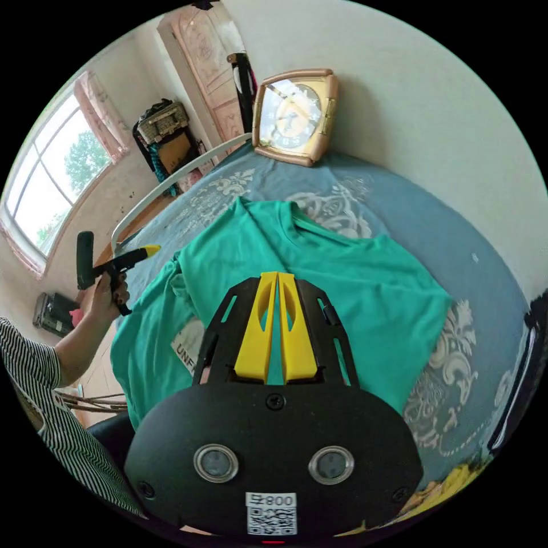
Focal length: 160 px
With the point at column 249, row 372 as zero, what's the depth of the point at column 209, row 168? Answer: About 1516 mm.
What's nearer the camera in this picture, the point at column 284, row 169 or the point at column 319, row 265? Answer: The point at column 319, row 265.
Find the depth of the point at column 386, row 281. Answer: About 247 mm.
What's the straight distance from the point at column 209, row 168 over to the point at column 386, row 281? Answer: About 2135 mm.
